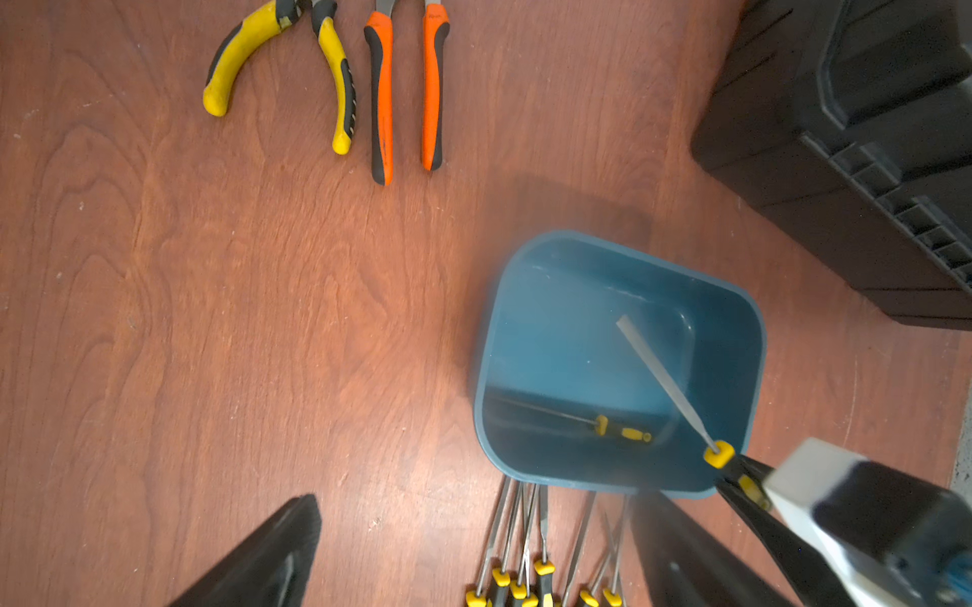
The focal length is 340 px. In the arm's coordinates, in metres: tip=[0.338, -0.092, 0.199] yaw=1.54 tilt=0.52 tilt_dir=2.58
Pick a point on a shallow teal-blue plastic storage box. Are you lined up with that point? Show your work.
Shallow teal-blue plastic storage box: pixel (558, 361)
Spot straight below the gripper: (414, 369)
Offset right in the picture ~ 0.129 m
Offset up in the picture ~ 0.001 m
Picture right, in the arm's axes = (cos(yaw), sin(yaw)) = (cos(1.54), sin(1.54)) = (0.031, 1.000)
Picture up, in the arm's axes = (-sin(yaw), cos(yaw)) = (-1.000, 0.031)
Move = offset right * picture right + offset up * picture up = 0.129 * (0.031, 1.000) + 0.001 * (-1.000, 0.031) = (0.003, 0.129) m
Goal = tip + move = (0.338, -0.092) + (0.003, 0.129) = (0.341, 0.037) m
Distance to move = sqrt(0.003**2 + 0.129**2) = 0.129 m
Lined up (within 0.02 m)? 0.129 >= 0.02, so no
